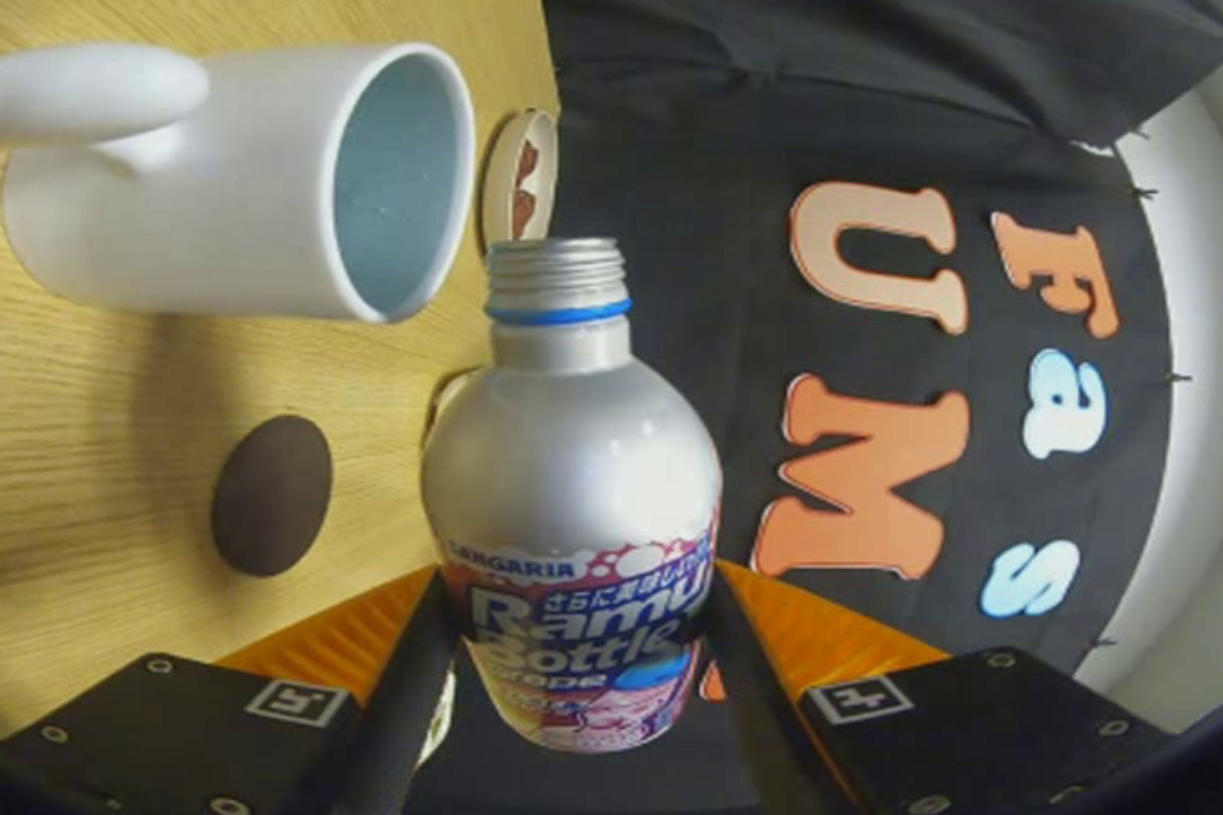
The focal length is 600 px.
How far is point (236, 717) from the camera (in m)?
0.064
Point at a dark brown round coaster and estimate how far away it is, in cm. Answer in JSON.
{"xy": [268, 505], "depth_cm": 24.1}
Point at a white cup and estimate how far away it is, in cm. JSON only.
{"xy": [245, 181], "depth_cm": 8.6}
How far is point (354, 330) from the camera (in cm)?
30.9
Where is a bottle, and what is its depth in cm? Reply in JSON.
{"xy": [569, 469], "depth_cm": 10.2}
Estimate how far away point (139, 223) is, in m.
0.089
